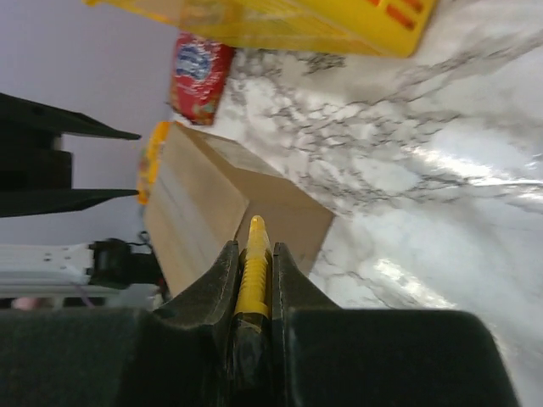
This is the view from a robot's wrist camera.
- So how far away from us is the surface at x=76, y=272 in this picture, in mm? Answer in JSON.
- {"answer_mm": 576}
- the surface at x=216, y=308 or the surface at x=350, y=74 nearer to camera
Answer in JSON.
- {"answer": "surface at x=216, y=308"}
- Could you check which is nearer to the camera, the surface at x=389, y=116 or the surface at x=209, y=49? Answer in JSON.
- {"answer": "surface at x=389, y=116"}
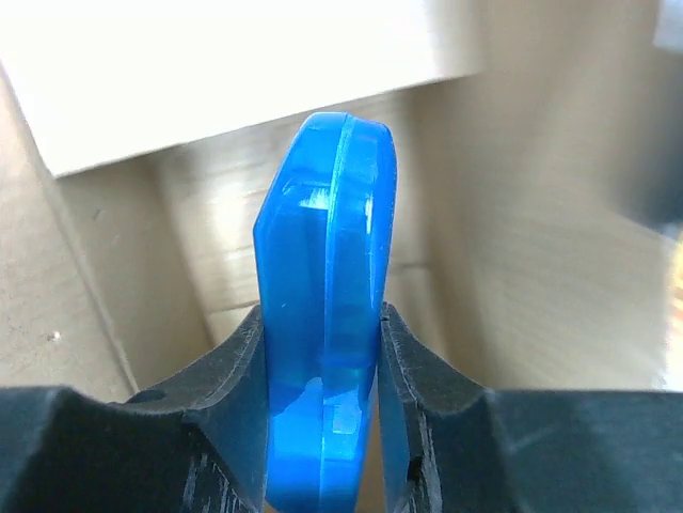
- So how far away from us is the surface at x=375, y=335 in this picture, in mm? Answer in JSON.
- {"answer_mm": 118}
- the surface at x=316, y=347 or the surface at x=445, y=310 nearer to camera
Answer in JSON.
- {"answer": "surface at x=316, y=347"}
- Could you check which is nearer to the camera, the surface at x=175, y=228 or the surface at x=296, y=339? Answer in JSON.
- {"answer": "surface at x=296, y=339"}
